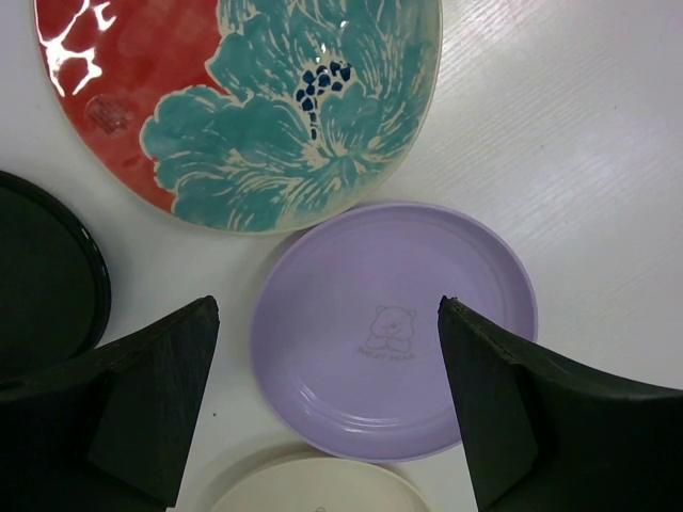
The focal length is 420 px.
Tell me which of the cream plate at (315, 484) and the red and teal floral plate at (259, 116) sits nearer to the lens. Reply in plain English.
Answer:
The nearer to the camera, of the cream plate at (315, 484) and the red and teal floral plate at (259, 116), is the red and teal floral plate.
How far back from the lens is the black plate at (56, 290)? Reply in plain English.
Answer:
The black plate at (56, 290) is at a depth of 10.8 inches.
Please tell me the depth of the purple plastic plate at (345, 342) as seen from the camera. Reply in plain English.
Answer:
The purple plastic plate at (345, 342) sits 12.2 inches from the camera.
